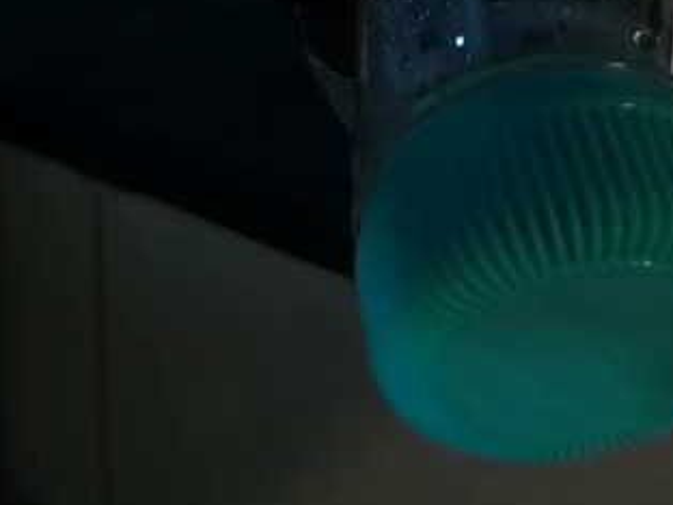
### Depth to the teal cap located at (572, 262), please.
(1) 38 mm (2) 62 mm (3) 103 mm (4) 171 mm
(2) 62 mm

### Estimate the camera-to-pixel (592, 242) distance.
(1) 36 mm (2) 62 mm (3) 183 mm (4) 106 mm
(2) 62 mm

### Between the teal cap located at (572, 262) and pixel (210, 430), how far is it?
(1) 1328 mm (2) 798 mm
(2) 798 mm

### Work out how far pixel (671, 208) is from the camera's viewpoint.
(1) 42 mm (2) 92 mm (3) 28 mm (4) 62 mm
(4) 62 mm

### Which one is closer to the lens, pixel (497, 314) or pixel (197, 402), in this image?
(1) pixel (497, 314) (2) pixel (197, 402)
(1) pixel (497, 314)

